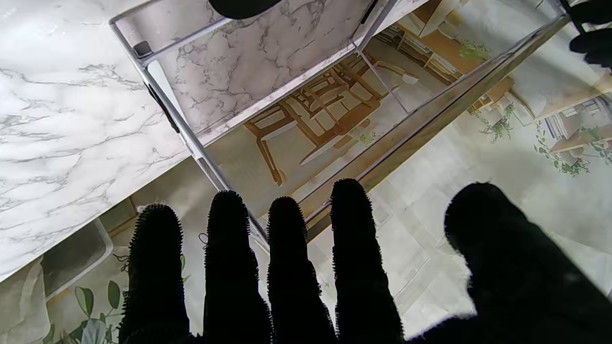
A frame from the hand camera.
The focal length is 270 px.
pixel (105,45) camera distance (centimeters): 17.8
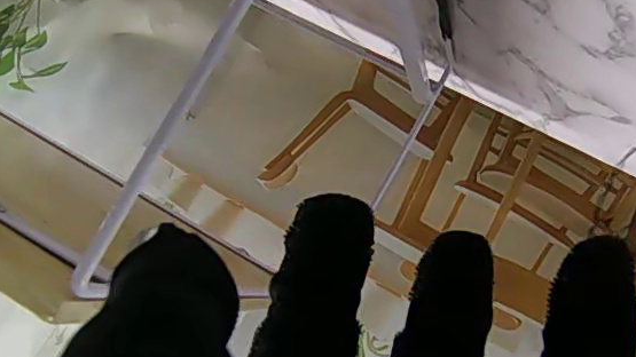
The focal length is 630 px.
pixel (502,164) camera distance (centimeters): 72.0
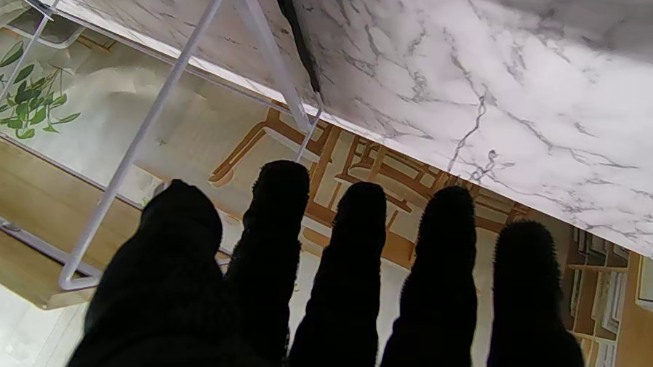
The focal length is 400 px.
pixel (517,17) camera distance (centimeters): 16.0
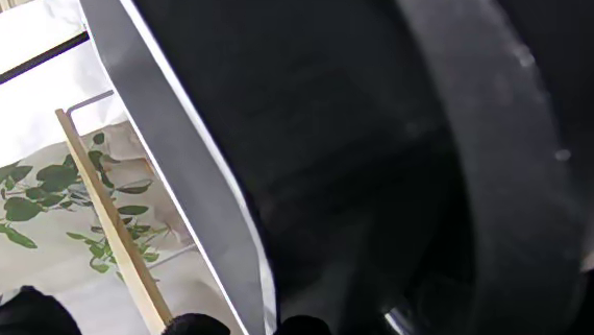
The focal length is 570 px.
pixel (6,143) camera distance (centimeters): 211.1
